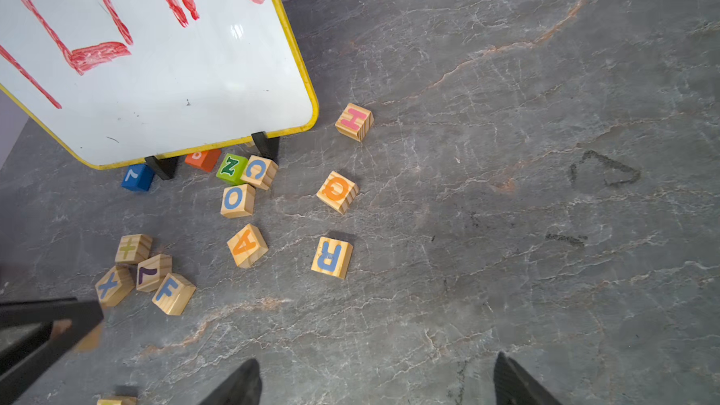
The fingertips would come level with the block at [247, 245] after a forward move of 16.7cm.
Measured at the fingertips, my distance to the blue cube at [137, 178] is 39.7cm.
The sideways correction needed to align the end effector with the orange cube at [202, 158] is 21.0cm left.
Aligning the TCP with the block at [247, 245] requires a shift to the left.
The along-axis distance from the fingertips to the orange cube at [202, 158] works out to 25.5cm.
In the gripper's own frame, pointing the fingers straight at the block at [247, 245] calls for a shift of 13.0cm left and 5.2cm down.
